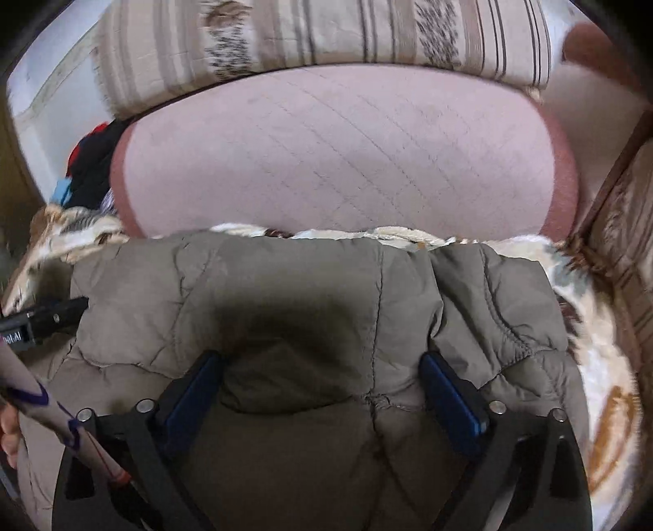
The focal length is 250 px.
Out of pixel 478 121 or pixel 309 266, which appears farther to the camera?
pixel 478 121

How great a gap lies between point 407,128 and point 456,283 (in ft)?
0.605

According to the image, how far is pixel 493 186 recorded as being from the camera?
0.218 m

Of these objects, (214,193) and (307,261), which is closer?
(307,261)

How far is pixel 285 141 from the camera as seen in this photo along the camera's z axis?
23.2 cm

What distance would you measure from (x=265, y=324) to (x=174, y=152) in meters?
0.278

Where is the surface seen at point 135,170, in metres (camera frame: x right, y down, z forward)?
(-0.271, -0.161, 0.262)

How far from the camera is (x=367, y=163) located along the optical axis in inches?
9.17

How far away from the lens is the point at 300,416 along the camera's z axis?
102mm

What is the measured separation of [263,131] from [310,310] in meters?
0.218

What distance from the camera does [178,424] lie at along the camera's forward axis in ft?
0.204

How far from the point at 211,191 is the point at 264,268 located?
0.206 m

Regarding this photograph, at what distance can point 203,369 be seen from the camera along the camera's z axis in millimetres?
90

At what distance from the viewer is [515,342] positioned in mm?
97

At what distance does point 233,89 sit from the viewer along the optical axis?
8.95 inches

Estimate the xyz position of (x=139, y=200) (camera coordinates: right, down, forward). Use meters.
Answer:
(-0.269, -0.120, 0.283)
